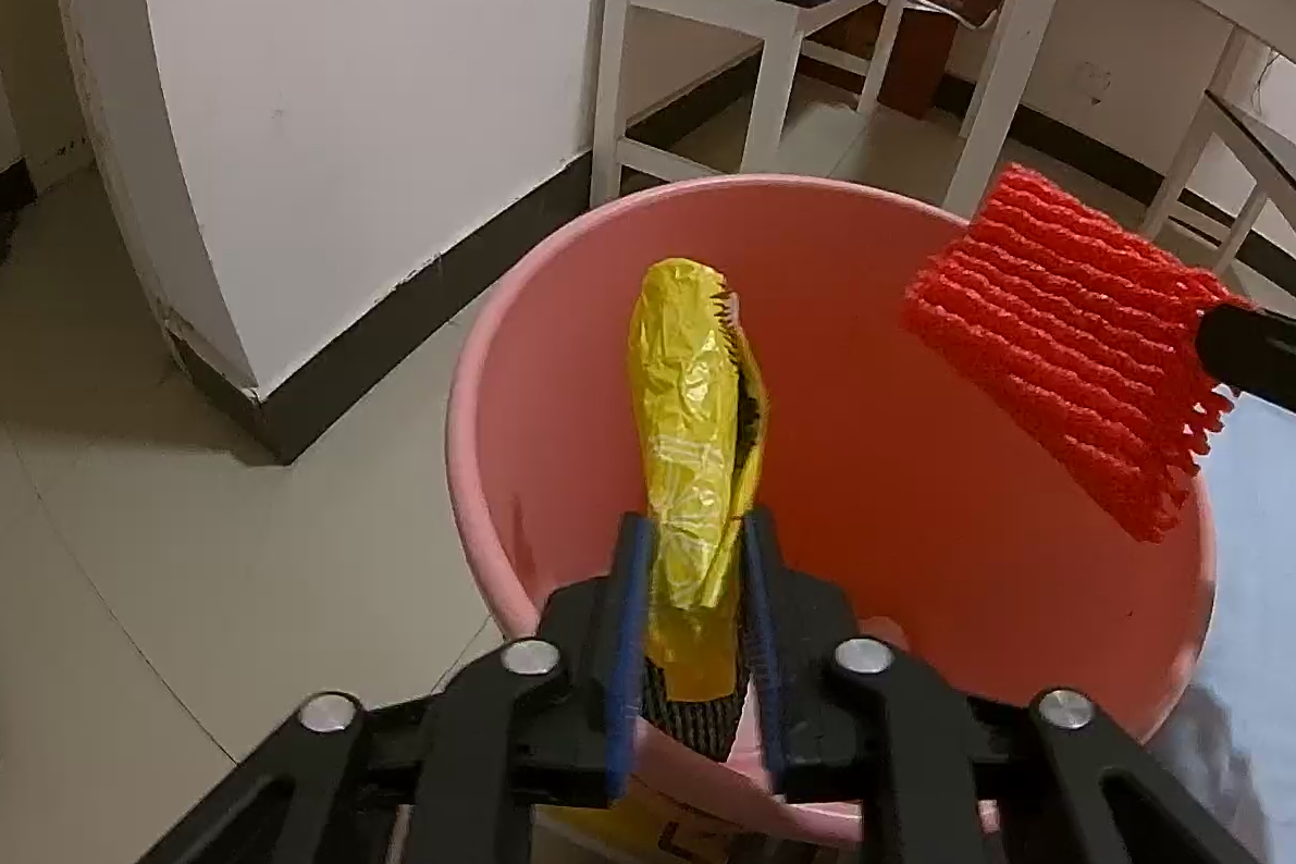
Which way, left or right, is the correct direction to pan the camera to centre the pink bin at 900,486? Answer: Right.
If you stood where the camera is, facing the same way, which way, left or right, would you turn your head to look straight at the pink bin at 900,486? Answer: Right.
